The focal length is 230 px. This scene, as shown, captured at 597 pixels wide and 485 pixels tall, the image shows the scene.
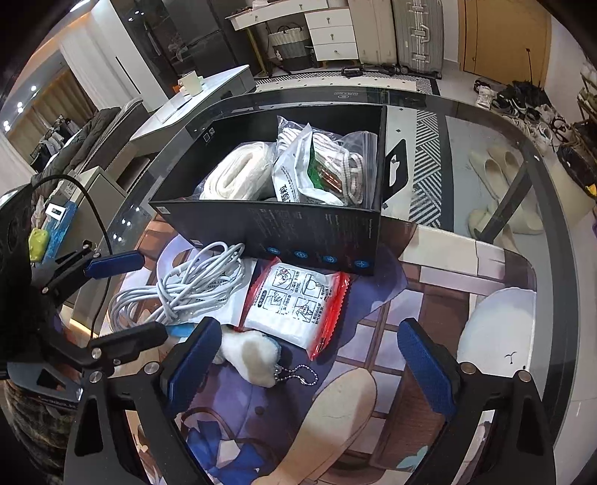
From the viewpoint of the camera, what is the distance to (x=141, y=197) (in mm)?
345

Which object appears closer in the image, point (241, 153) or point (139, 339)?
point (139, 339)

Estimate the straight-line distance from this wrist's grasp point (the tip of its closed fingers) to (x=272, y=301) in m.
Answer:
0.03

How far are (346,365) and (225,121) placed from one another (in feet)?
0.82

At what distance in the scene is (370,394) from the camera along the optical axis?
0.13 meters

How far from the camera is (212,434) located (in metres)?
0.13

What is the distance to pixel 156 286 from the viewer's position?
138 mm

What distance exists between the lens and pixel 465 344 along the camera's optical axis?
127mm

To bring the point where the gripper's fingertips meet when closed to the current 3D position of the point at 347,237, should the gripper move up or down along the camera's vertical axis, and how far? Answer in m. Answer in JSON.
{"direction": "up", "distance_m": 0.048}

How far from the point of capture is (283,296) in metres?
0.15

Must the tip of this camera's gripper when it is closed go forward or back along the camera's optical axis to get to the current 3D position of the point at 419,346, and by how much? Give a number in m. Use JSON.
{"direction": "back", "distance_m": 0.044}

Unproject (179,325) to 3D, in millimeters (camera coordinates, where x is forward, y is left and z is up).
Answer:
(151, 101, -51)

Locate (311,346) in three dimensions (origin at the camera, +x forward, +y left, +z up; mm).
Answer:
(135, -1, -54)

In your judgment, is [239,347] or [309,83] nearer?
[239,347]

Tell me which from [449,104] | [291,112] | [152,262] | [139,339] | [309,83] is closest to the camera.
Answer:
[139,339]

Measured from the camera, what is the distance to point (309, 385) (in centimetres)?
14.0

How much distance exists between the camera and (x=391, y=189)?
0.14 meters

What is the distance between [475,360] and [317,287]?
0.13m

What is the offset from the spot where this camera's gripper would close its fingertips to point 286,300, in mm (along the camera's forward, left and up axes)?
(17, 17, 10)

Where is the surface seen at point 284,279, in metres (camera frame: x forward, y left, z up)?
(0.153, 0.017, -0.014)

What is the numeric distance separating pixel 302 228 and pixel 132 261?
0.15 meters

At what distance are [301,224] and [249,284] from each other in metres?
0.07

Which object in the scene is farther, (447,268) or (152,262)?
(152,262)

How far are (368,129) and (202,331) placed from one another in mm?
190

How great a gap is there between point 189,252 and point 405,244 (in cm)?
20.6

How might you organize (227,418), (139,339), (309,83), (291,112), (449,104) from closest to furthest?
1. (139,339)
2. (227,418)
3. (291,112)
4. (449,104)
5. (309,83)

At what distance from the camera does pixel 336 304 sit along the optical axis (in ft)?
0.49
